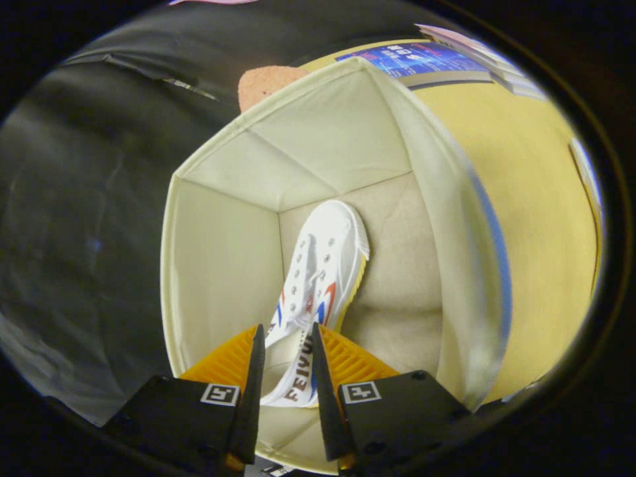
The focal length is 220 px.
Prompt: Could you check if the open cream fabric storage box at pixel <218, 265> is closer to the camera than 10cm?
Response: nope

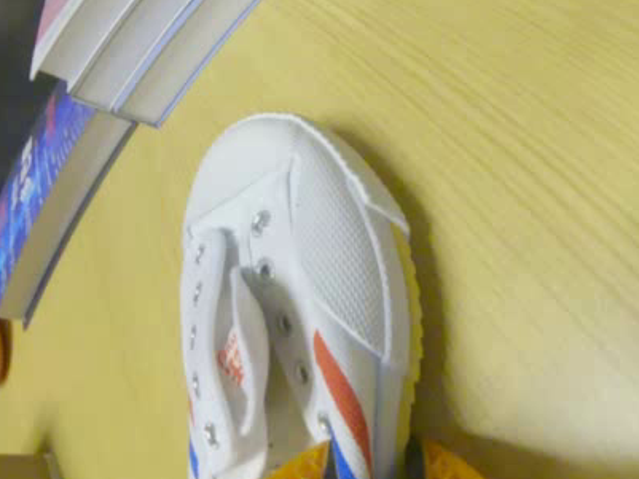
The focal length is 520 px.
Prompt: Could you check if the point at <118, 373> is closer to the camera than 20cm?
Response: nope

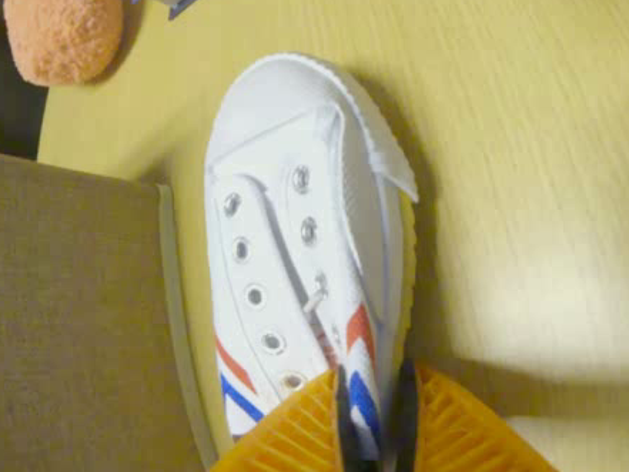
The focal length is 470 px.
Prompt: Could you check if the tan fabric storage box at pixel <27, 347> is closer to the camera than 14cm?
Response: nope

